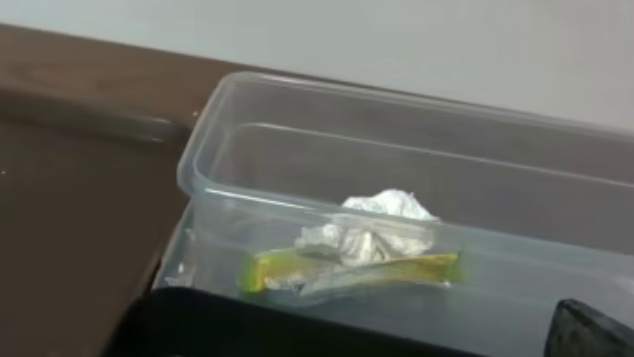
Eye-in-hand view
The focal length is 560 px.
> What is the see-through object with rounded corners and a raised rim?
A clear plastic container
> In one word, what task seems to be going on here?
Sorting
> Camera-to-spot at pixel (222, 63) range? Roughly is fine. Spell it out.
fifty-eight centimetres
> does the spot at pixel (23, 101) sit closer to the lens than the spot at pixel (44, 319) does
no
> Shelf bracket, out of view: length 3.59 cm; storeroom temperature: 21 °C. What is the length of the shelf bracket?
3.59 cm
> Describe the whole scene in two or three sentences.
A clear plastic container sits on a dark brown surface in front of a pale wall. Inside it are a crumpled white item and a long, shiny yellow-green item that looks like a wrapper. Dark parts, probably of the gripper, show along the bottom edge of the photo.
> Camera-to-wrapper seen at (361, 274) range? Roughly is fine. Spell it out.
thirty centimetres
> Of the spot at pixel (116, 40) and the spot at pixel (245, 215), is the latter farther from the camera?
no
